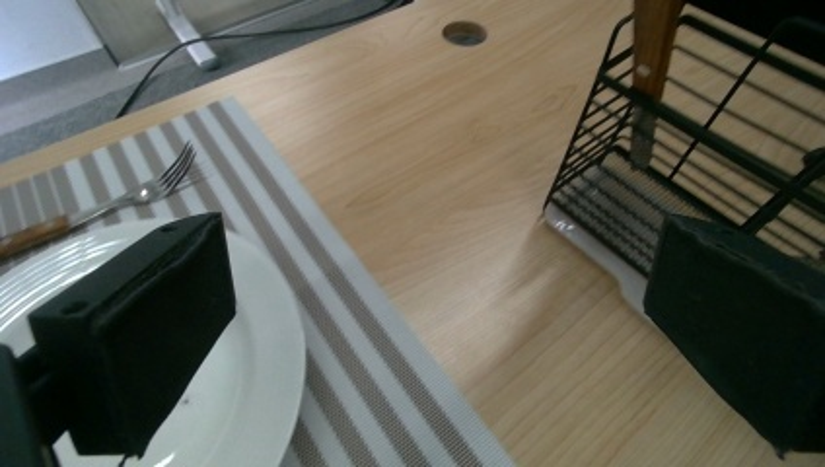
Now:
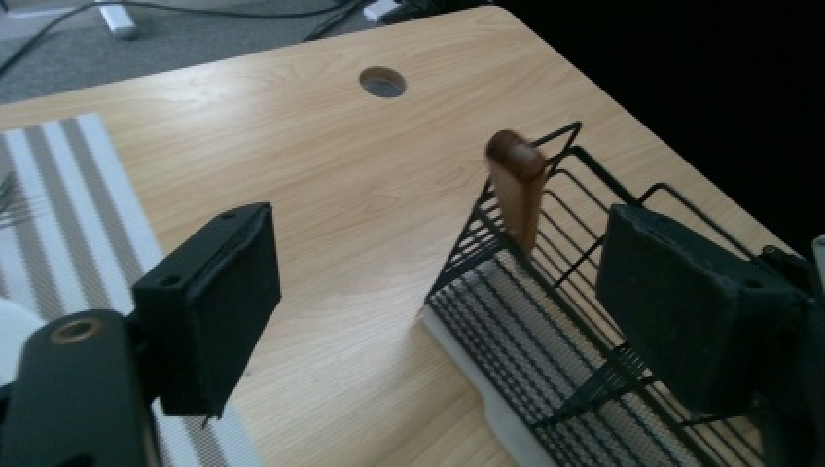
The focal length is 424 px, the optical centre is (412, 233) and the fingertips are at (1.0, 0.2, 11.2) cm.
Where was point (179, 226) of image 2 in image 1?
[315, 172]
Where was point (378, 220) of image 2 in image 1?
[486, 147]
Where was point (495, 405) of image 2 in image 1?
[632, 284]
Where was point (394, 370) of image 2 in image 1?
[526, 266]
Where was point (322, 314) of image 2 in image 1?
[451, 227]
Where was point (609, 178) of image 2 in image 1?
[732, 38]
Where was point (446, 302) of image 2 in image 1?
[567, 200]
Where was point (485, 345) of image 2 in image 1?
[614, 231]
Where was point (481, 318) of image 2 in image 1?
[606, 207]
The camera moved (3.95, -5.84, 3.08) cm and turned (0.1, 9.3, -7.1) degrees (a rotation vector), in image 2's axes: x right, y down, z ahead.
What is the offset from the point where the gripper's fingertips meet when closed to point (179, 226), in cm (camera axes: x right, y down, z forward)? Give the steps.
Match in image 1: (315, 172)
Lens distortion: small
Corrected for the turn = (315, 172) rotated by (-0.1, -9.3, 7.1) degrees = (248, 153)
Shift in y = 153 - 226 = -73 px
Pixels from centre = 153 - 233 = -80 px
Depth = (focal length × move down - pixels from centre × move ahead) / shift = (424 × (-5.84) - (-80) × 3.08) / (-73) = (-2476.16 - (-246.4)) / (-73) = -2229.76 / (-73) = 30.5 cm
Right of the camera = (x - centre x) × depth / focal length = (179 - 412) × 30.5 / 424 = -16.8 cm
Down from the camera = (y - centre y) × depth / focal length = (226 - 233) × 30.5 / 424 = -0.5 cm
From the fingertips = (right, down, depth) - fingertips = (-16.8, -0.5, 30.5) - (1.0, 0.2, 11.2) = (-17.8, -0.7, 19.3) cm
Between the fingers? no
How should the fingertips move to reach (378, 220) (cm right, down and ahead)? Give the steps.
Match in image 1: (486, 147)
Lens distortion: small
Corrected for the turn = (486, 147) rotated by (-0.1, -9.3, 7.1) degrees = (426, 155)
Shift in y = 155 - 220 = -65 px
Pixels from centre = 155 - 233 = -78 px
Depth = (focal length × move down - pixels from centre × move ahead) / shift = (424 × (-5.84) - (-78) × 3.08) / (-65) = (-2476.16 - (-240.24)) / (-65) = -2235.92 / (-65) = 34.4 cm
Right of the camera = (x - centre x) × depth / focal length = (378 - 412) × 34.4 / 424 = -2.8 cm
Down from the camera = (y - centre y) × depth / focal length = (220 - 233) × 34.4 / 424 = -1.1 cm
From the fingertips = (right, down, depth) - fingertips = (-2.8, -1.1, 34.4) - (1.0, 0.2, 11.2) = (-3.8, -1.3, 23.2) cm
Between the fingers? no
